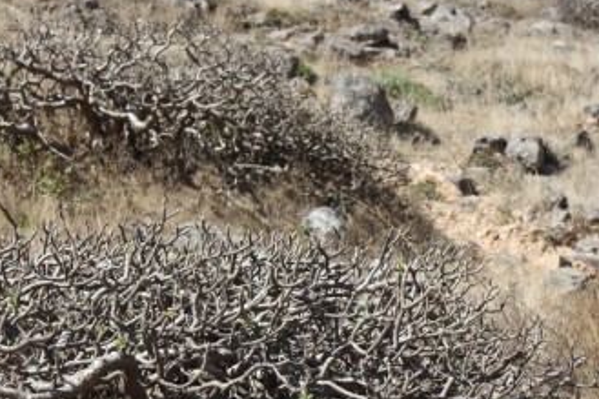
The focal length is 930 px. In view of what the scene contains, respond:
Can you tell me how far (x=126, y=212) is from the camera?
648cm

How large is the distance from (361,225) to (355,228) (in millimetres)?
176

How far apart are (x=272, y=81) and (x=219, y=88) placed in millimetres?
602

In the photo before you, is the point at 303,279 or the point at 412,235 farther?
the point at 412,235

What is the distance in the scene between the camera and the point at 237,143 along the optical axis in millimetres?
7522

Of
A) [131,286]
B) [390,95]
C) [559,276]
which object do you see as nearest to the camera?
[131,286]

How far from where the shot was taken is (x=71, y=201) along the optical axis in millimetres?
6464

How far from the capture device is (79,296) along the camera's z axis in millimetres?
3066

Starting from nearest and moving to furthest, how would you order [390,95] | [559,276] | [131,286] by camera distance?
[131,286] < [559,276] < [390,95]

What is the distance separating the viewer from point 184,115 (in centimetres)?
720

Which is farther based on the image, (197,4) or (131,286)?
(197,4)

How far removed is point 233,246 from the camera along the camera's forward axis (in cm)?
364

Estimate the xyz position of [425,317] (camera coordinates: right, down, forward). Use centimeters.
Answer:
(46, 44, 343)

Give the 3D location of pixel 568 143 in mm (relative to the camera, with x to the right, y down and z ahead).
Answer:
(3191, -664, 11121)

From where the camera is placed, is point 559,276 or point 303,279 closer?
point 303,279

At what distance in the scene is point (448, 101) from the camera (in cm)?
1185

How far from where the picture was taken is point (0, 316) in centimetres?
279

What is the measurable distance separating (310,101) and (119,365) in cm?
680

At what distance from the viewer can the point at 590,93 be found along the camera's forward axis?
13.4 m

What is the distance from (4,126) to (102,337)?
4.36 metres

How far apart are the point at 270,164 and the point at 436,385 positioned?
4566mm

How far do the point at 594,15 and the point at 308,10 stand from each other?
823 centimetres

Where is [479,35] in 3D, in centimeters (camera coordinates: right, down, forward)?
(305, -277, 1595)
